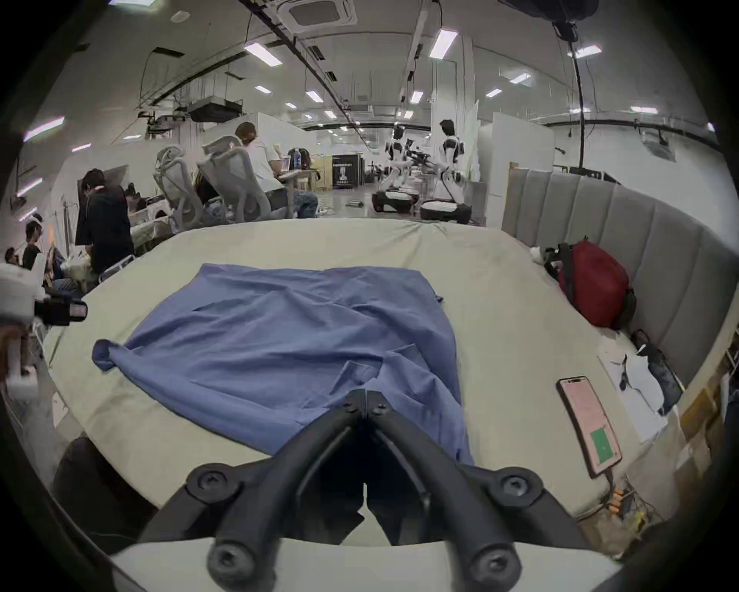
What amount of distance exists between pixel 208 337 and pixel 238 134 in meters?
1.766

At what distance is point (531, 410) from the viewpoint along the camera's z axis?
0.684ft

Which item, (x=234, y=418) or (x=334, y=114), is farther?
(x=334, y=114)

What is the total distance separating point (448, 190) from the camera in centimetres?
267.2

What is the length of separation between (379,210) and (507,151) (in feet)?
7.470

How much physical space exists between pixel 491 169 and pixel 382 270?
9.839ft

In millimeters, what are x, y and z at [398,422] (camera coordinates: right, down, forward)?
(12, 51, 79)

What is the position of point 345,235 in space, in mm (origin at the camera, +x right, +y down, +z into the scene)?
(-88, -221, 777)

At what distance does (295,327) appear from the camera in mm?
334

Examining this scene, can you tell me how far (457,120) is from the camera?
4.044m

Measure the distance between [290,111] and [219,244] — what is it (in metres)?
8.012

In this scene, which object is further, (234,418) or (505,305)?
(505,305)

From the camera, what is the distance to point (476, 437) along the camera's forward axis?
19.2cm

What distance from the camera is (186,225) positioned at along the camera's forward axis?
128.6cm

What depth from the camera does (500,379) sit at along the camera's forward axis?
0.258m

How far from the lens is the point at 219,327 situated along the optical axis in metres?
0.324

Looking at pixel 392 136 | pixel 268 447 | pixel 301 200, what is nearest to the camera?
pixel 268 447

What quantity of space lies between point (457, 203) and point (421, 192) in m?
1.334

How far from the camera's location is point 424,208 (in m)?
2.769

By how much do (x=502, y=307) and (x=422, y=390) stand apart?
0.296 metres

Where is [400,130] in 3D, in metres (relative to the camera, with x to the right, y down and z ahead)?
(0.532, -2.815, 3.014)

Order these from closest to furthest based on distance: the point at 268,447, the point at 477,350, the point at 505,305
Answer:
the point at 268,447 < the point at 477,350 < the point at 505,305

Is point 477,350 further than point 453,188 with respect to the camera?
No
